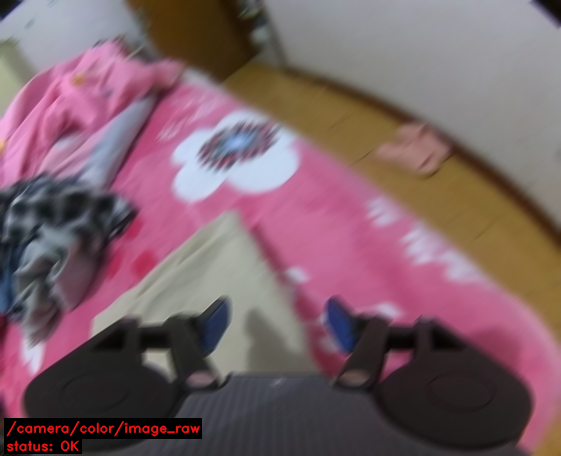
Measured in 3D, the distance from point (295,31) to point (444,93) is 93.8 centimeters.
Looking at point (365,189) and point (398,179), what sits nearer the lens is point (365,189).
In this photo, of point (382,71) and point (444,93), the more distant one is point (382,71).
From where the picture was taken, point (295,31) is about 111.1 centimeters away.
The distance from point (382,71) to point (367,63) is 8.8 centimeters.
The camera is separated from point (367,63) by 88.2 centimeters.
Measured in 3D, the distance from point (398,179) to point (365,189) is 73.6 centimeters.
